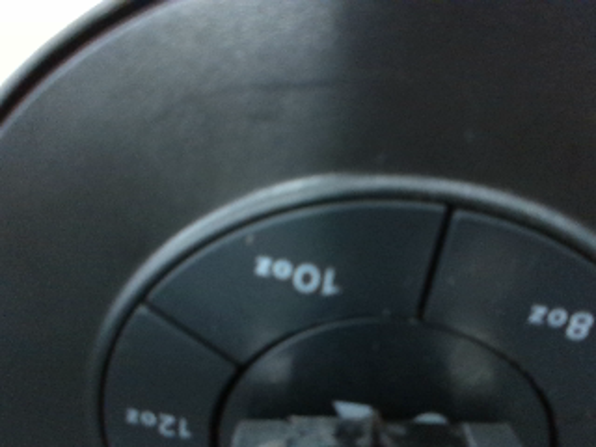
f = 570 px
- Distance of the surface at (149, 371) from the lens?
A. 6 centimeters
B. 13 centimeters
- A
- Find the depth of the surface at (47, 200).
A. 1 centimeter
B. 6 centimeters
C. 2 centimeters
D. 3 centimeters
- B
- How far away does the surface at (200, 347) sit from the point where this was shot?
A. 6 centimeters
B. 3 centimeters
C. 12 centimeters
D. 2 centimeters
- A
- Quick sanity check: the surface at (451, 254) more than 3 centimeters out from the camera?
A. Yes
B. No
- A
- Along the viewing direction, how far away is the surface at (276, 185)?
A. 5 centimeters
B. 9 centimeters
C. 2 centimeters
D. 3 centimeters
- A
